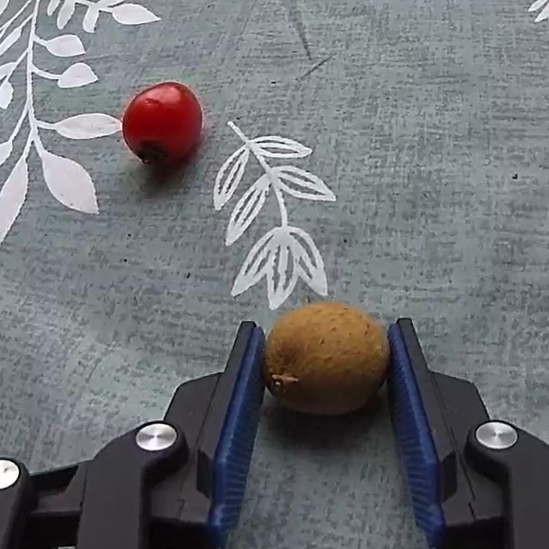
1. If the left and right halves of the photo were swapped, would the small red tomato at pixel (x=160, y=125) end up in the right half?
yes
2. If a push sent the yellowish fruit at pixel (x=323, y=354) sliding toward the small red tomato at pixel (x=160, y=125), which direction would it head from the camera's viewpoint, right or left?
left
